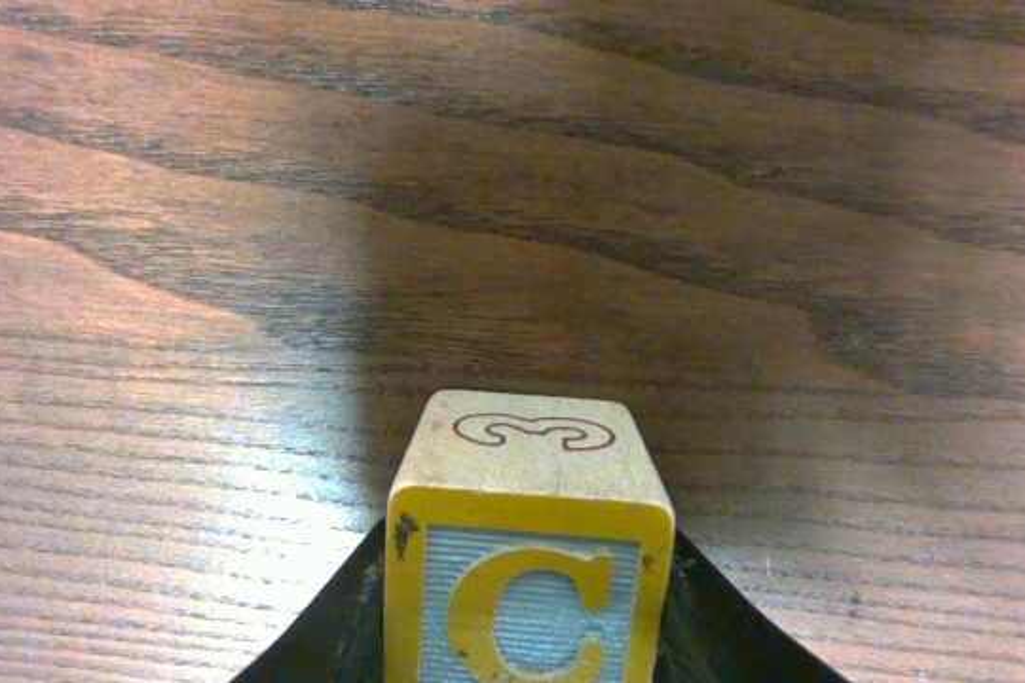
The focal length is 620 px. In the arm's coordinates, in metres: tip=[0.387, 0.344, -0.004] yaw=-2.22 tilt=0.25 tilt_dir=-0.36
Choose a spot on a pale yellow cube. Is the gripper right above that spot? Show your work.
Pale yellow cube: pixel (532, 509)
Where the gripper would land: (501, 564)
Error right in the image ≈ 0.004 m
Error up in the image ≈ 0.021 m
Image right, in the arm's axes = (cos(yaw), sin(yaw)) = (cos(-2.22), sin(-2.22)) = (-0.605, -0.797)
Image up, in the arm's axes = (-sin(yaw), cos(yaw)) = (0.797, -0.605)
Move = error right * image right + error up * image up = 0.004 * (-0.605, -0.797) + 0.021 * (0.797, -0.605) = (0.014, -0.016) m
New position = tip + move = (0.387, 0.344) + (0.014, -0.016) = (0.401, 0.328) m
Length of the move = sqrt(0.014^2 + (-0.016)^2) = 0.021 m
Lined up (within 0.02 m)? 0.021 >= 0.02, so no
